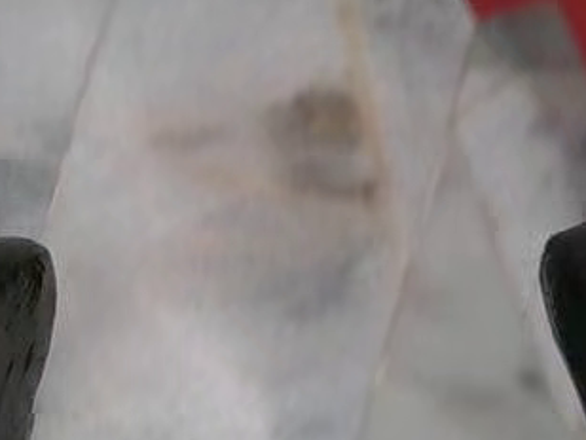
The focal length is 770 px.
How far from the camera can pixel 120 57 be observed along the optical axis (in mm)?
658

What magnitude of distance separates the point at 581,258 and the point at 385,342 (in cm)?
61.8

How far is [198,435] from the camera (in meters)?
0.661

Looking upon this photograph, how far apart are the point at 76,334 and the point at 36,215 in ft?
0.354

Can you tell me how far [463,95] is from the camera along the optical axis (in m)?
0.730

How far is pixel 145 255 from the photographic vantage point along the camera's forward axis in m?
0.654

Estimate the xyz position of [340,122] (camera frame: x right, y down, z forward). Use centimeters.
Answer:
(4.0, -8.8, 70.5)

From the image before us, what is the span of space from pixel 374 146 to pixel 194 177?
0.166 meters

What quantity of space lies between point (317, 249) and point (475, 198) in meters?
0.156

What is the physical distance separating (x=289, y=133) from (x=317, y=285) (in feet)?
0.451

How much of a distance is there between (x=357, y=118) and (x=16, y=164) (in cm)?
30.5

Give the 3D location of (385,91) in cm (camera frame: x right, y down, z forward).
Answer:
(8.2, -11.6, 71.8)

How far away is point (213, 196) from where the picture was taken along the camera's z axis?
0.671m

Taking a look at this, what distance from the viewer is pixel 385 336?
0.707 metres

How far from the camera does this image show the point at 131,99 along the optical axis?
661 millimetres

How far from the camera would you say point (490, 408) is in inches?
28.95

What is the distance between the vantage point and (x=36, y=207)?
631 mm

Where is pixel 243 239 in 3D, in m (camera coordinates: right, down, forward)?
(-0.045, 0.017, 0.676)
